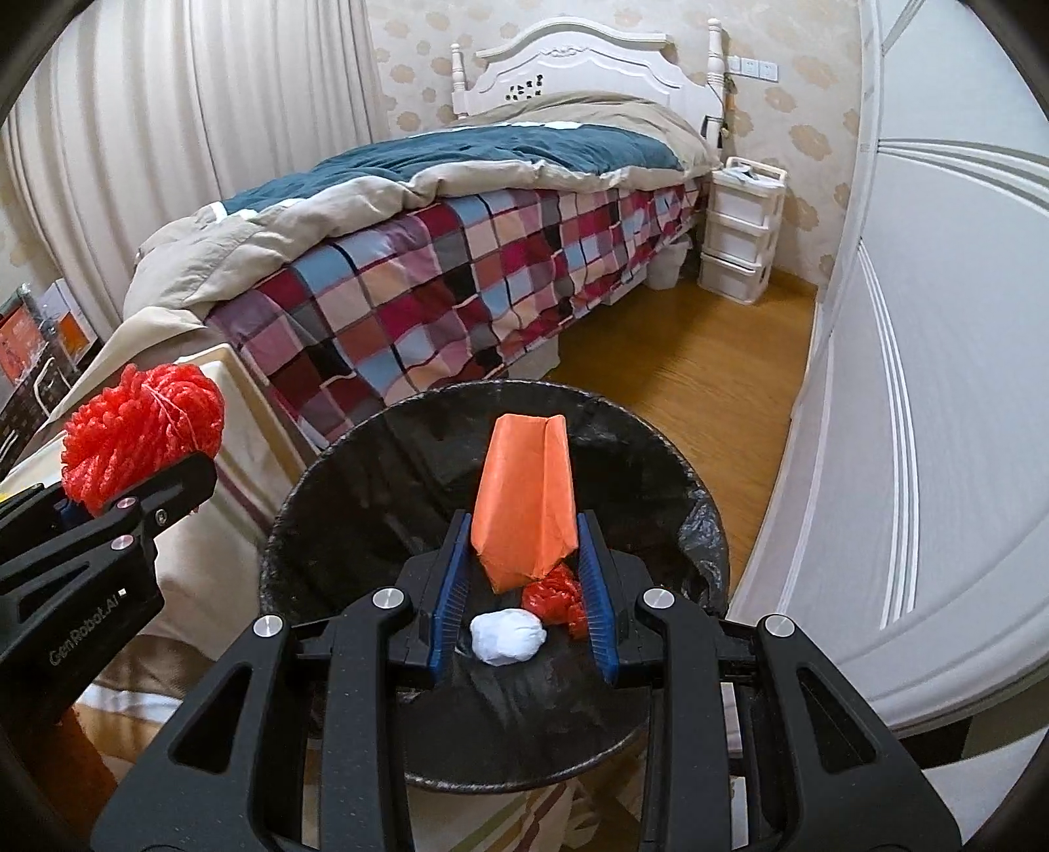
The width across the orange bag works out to 29 mm.
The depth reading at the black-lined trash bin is 287 mm.
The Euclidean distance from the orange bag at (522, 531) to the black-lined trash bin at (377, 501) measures 209 mm.
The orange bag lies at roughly 112 mm from the camera.
